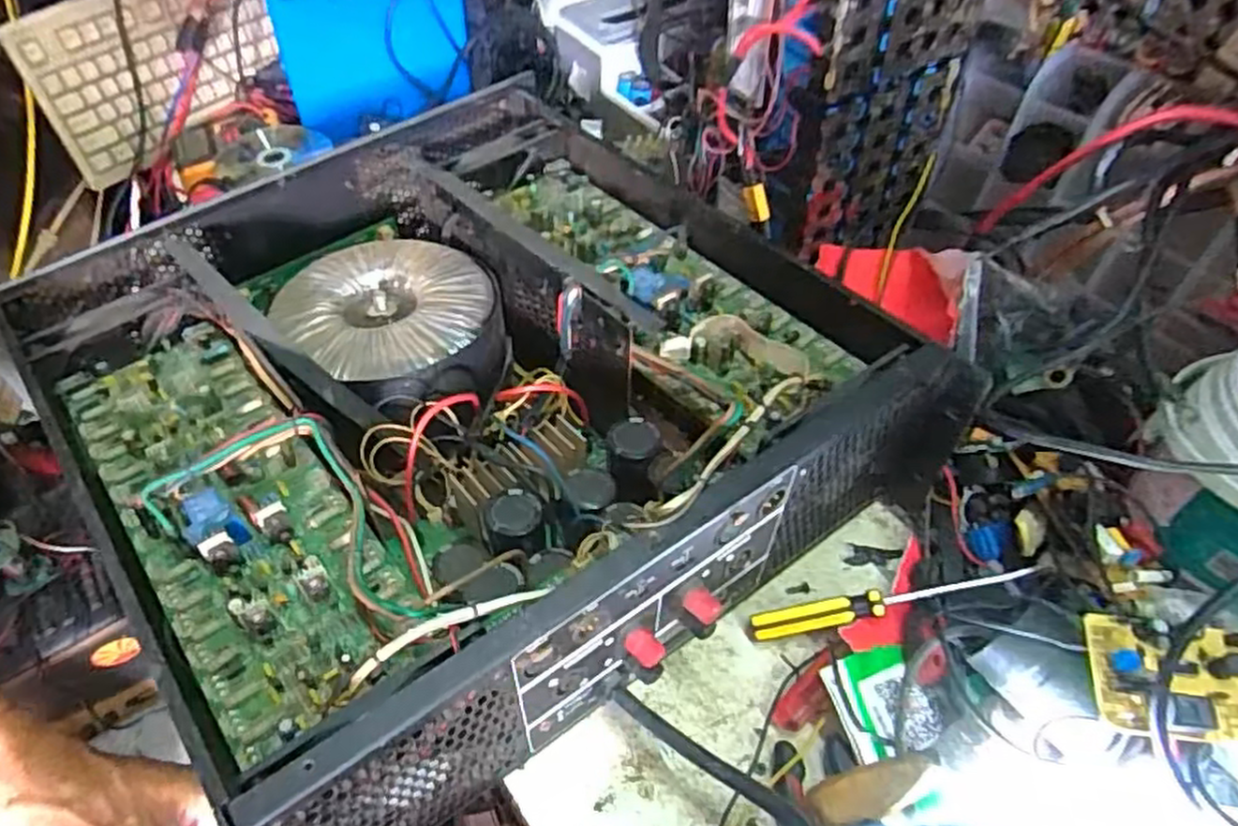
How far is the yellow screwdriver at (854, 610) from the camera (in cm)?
44.6
